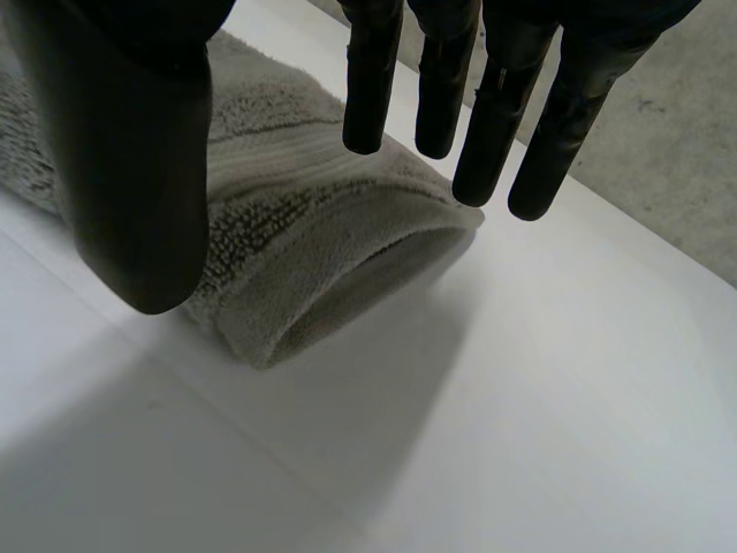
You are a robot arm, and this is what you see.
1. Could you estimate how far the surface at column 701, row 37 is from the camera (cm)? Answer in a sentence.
Measured from the camera, the surface at column 701, row 37 is 45.9 cm away.
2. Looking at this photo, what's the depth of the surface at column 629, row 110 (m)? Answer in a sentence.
In this image, the depth of the surface at column 629, row 110 is roughly 0.508 m.
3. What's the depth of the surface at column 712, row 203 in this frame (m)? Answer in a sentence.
The depth of the surface at column 712, row 203 is 0.511 m.
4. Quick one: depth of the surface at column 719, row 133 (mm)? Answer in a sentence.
From the viewpoint of this photo, the surface at column 719, row 133 is 483 mm away.
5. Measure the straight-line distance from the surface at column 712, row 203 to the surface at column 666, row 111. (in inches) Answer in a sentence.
A string stretched from the surface at column 712, row 203 to the surface at column 666, row 111 would measure 4.7 in.
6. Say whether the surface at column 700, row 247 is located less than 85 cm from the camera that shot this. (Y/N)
Y
